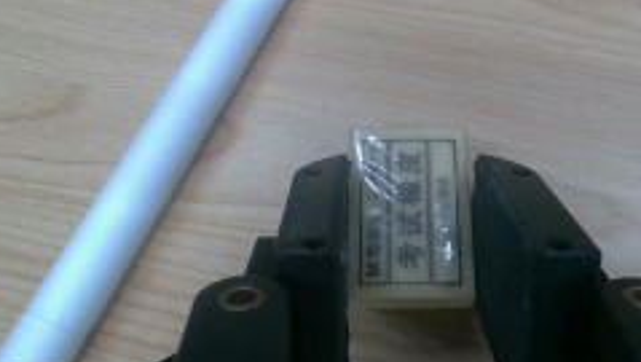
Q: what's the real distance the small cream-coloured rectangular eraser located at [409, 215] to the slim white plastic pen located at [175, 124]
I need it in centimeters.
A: 5.8
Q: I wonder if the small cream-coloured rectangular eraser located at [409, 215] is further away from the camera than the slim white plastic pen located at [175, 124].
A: no
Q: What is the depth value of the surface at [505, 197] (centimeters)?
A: 8.3
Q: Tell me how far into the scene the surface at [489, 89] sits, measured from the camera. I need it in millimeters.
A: 129
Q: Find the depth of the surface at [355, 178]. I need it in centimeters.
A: 9.7
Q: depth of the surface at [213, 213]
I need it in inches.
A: 5.0
